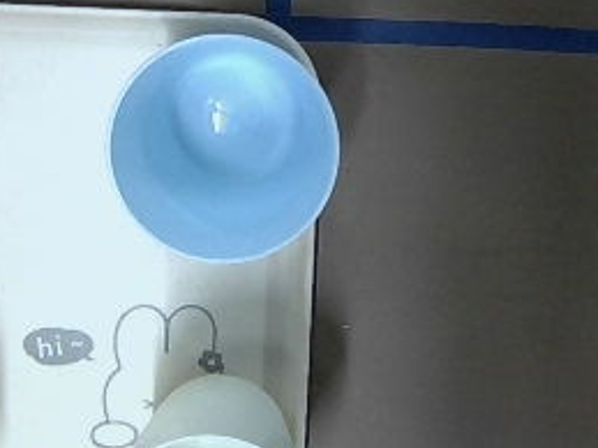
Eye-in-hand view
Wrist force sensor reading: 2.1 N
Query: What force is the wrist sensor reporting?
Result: 2.1 N
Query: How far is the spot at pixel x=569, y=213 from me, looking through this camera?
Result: approx. 44.9 cm
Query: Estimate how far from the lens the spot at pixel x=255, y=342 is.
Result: approx. 45.9 cm
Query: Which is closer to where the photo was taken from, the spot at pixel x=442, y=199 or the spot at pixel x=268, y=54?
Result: the spot at pixel x=268, y=54
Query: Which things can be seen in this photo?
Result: Blue cup, white cup-like object, white tray, blue tape
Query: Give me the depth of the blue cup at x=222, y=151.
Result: approx. 43.7 cm
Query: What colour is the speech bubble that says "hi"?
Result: Grey
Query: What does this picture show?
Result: A light blue cup and a partly visible white cup-like object are on a white tray, which rests on a brownish-grey surface marked with blue tape.
